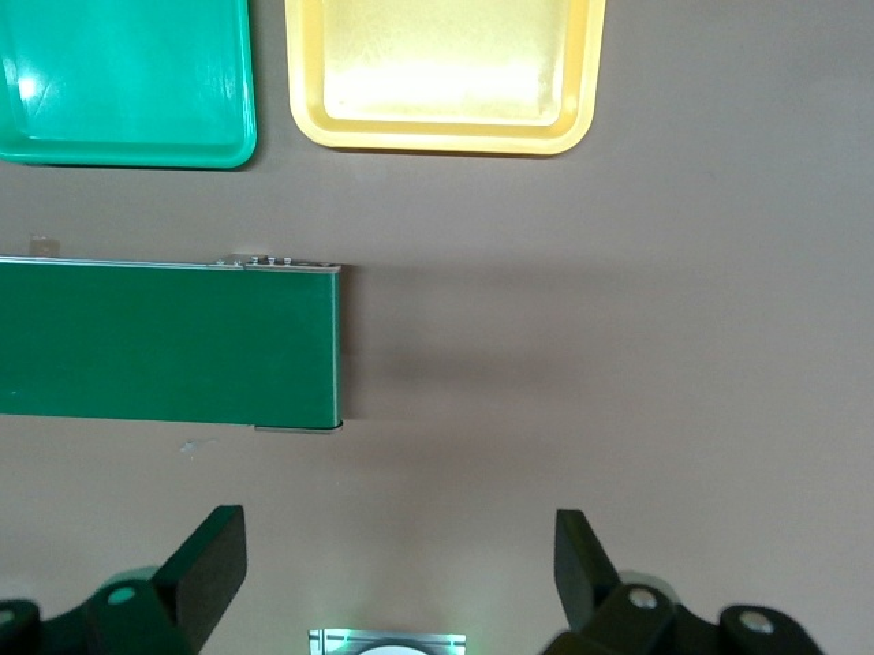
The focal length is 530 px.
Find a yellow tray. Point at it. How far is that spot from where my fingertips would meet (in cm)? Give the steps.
Where the fingertips would meet: at (405, 522), depth ≈ 16.4 cm
Yellow tray: at (462, 75), depth ≈ 47.4 cm
Ahead = object depth - fingertip depth = 47.4 - 16.4 = 31.0 cm
Right of the fingertips ≈ 3.1 cm
Down from the fingertips ≈ -28.9 cm
Distance = sqrt(ahead^2 + right^2 + down^2) = sqrt(31.0^2 + 3.1^2 + (-28.9)^2) = 42.5 cm
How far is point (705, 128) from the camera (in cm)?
48.4
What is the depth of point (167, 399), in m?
0.493
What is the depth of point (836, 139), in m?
0.484
